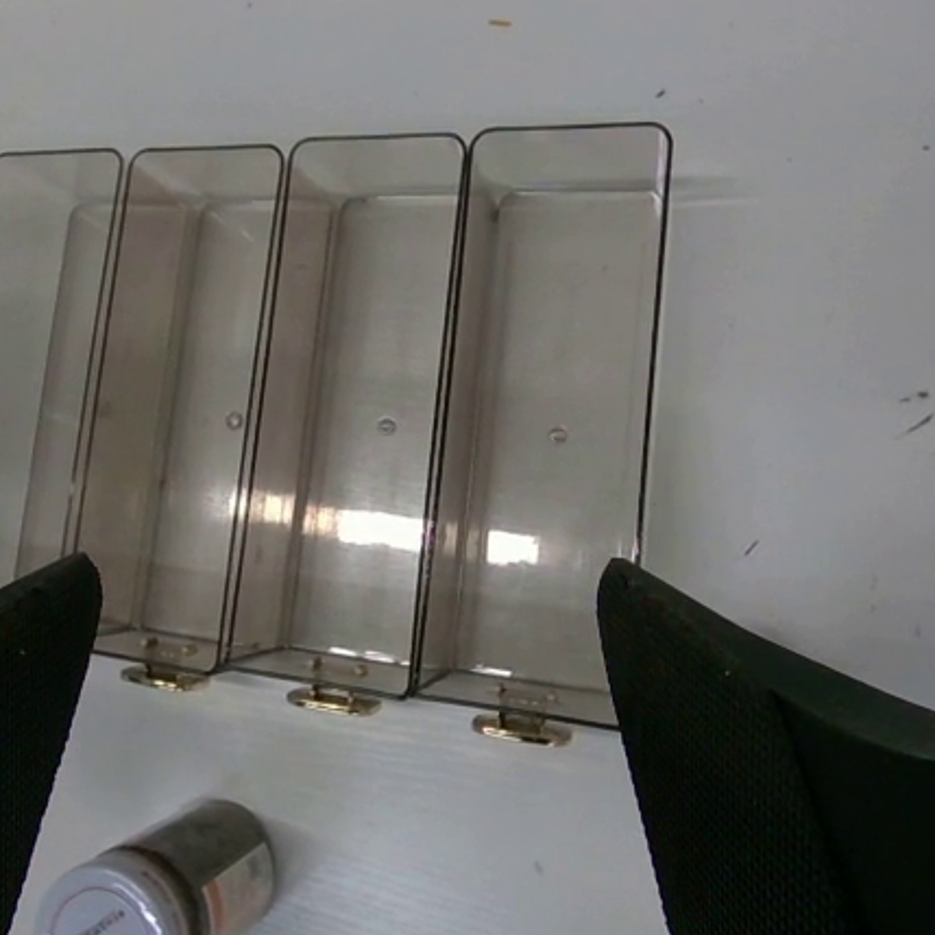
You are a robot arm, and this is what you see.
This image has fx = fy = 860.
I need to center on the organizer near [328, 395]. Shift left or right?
The lateral correction needed for the organizer near [328, 395] is to the left.
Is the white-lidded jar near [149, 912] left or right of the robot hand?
Horizontally, the white-lidded jar near [149, 912] is offset from the gripper to the left.
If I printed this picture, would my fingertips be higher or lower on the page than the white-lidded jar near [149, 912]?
In the picture, the fingertips appear higher than the white-lidded jar near [149, 912].
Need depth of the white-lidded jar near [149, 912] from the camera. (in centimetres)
The image puts the white-lidded jar near [149, 912] at a depth of 31.1 centimetres.
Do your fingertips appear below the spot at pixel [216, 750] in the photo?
No.
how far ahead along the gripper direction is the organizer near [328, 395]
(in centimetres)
The gripper's remaining advance to be level with the organizer near [328, 395] is 21.0 centimetres.
